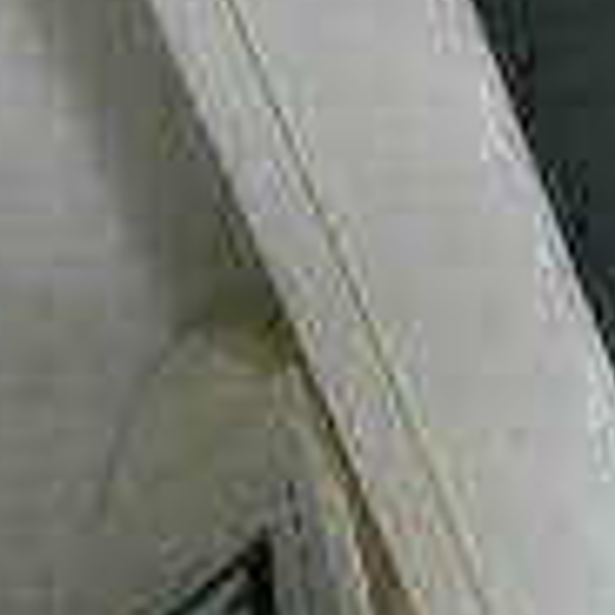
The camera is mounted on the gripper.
Is the spot at 558,23 located more distant from the camera compared to the spot at 223,63?
=> yes
Range to the spot at 63,183? Tell me briefly.
=> From the viewpoint of this photo, the spot at 63,183 is 14.3cm away.
Please tell me the depth of the spot at 357,290 as seen from the camera. Tell me briefly.
=> The z-distance from the camera to the spot at 357,290 is 12.0cm.
